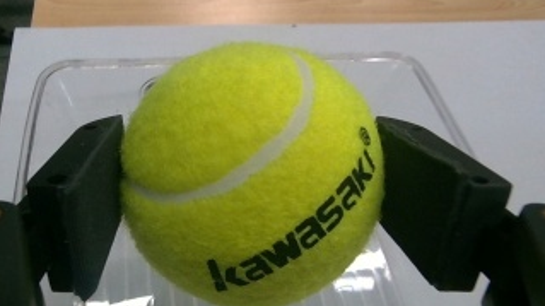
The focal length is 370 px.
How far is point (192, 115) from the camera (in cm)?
8.6
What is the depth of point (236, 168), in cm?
8.1
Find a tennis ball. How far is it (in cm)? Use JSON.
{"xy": [251, 192], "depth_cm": 8.0}
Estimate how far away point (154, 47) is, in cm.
26.2
